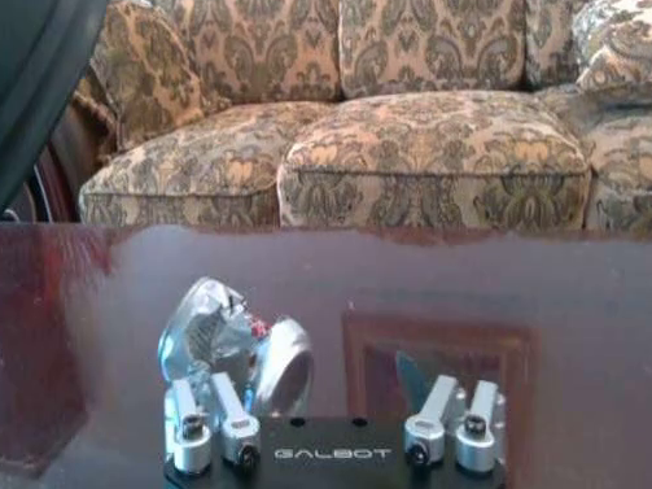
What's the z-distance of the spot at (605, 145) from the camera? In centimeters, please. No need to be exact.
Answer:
77 centimeters
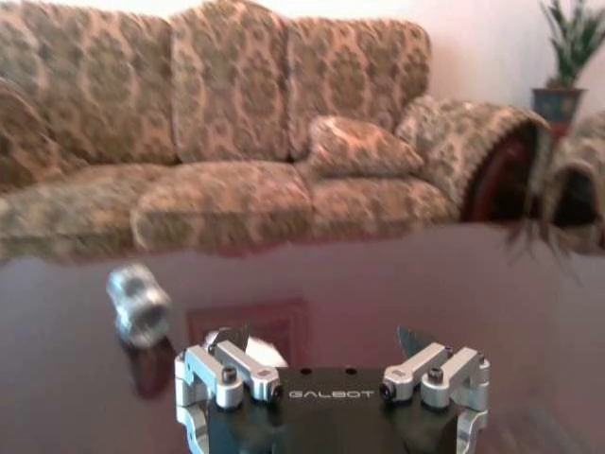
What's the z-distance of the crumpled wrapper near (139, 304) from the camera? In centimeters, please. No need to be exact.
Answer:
35 centimeters
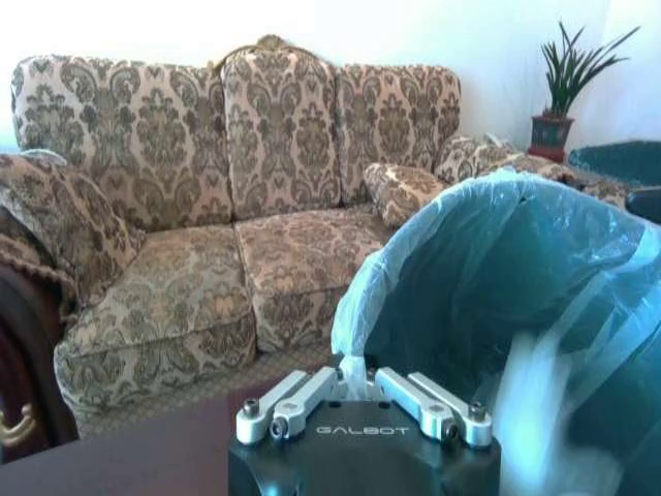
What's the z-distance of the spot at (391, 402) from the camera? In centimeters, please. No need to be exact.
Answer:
17 centimeters
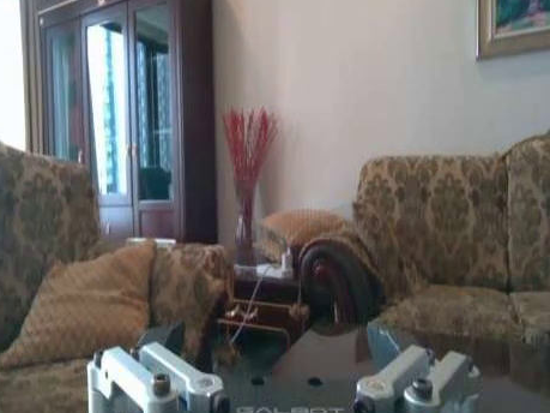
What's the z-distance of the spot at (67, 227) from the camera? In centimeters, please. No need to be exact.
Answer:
153 centimeters
